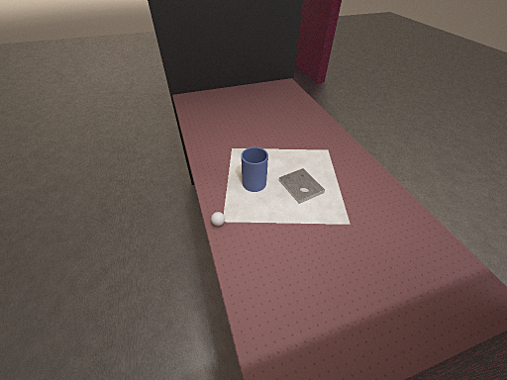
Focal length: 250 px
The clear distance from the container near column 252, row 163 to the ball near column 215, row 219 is 13.4 cm.
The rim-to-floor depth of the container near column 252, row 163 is 11.4 cm.
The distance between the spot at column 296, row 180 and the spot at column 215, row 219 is 30.5 cm.
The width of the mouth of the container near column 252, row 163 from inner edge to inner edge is 7.4 cm.
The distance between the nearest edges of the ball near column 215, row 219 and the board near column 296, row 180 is 23.0 cm.
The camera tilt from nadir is 43 degrees.
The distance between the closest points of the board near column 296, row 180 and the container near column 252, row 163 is 4.3 cm.
